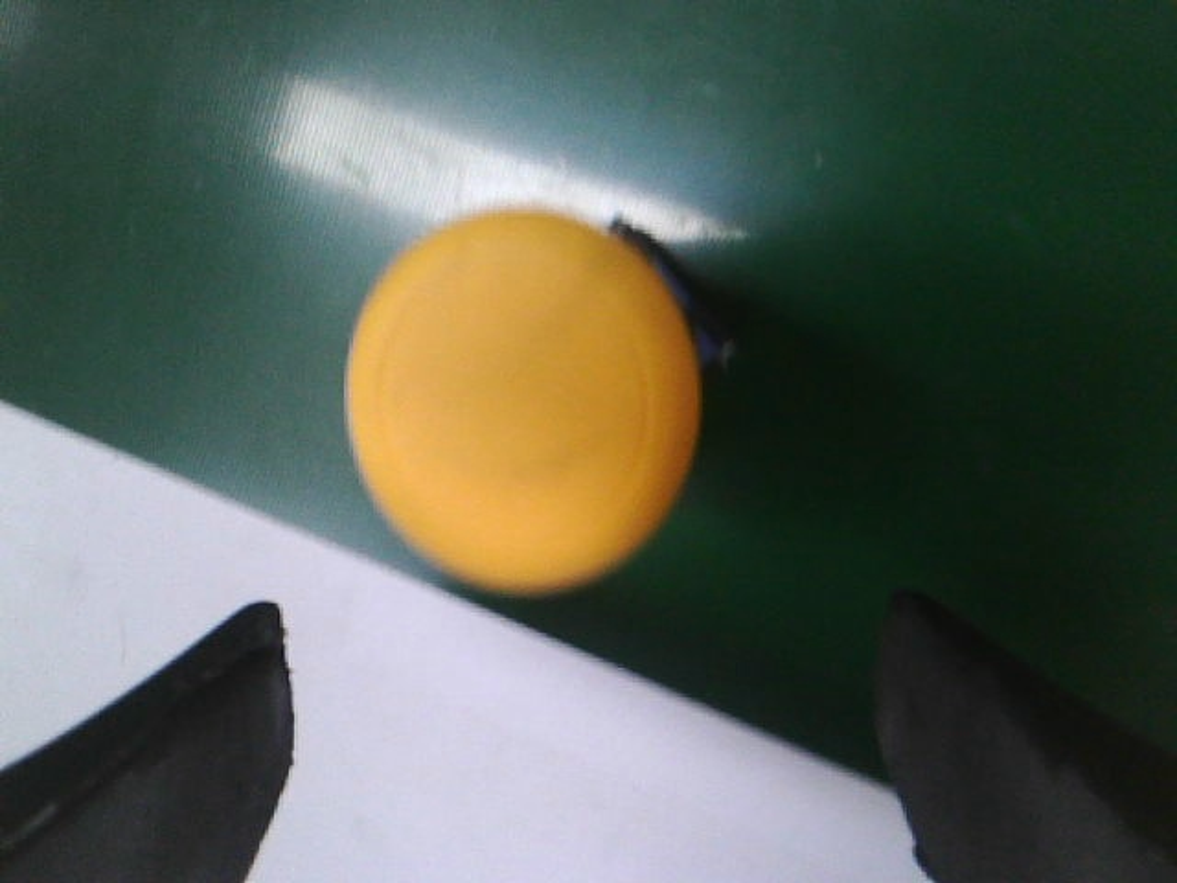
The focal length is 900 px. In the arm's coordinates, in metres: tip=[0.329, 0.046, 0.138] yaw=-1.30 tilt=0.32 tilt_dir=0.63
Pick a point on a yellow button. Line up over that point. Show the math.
Yellow button: at (525, 368)
Spot straight below the gripper: (636, 569)
Error right in the image: about -0.006 m
Error up in the image: about 0.039 m
Image right, in the arm's axes = (cos(yaw), sin(yaw)) = (cos(-1.30), sin(-1.30)) = (0.267, -0.964)
Image up, in the arm's axes = (-sin(yaw), cos(yaw)) = (0.964, 0.267)
Move = error right * image right + error up * image up = -0.006 * (0.267, -0.964) + 0.039 * (0.964, 0.267) = (0.036, 0.016) m
Target = tip + move = (0.329, 0.046) + (0.036, 0.016) = (0.365, 0.062) m
Length of the move = sqrt(0.036^2 + 0.016^2) = 0.039 m
Lined up to begin with (within 0.02 m)? 0.039 >= 0.02, so no
